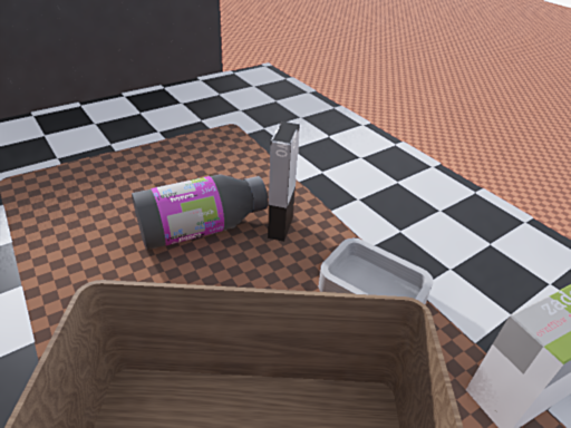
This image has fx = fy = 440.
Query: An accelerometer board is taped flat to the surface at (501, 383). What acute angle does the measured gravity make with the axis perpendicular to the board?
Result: Roughly 90 degrees.
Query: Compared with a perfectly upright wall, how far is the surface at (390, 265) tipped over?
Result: Roughly 3 degrees.
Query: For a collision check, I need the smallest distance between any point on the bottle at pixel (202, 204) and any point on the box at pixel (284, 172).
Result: Roughly 0.005 meters.
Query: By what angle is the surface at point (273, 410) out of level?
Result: Roughly 0 degrees.
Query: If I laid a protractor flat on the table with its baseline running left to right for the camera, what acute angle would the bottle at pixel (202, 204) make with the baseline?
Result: Roughly 25 degrees.
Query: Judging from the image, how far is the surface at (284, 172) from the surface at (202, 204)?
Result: Roughly 0.071 meters.
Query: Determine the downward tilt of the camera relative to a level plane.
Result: Roughly 39 degrees.
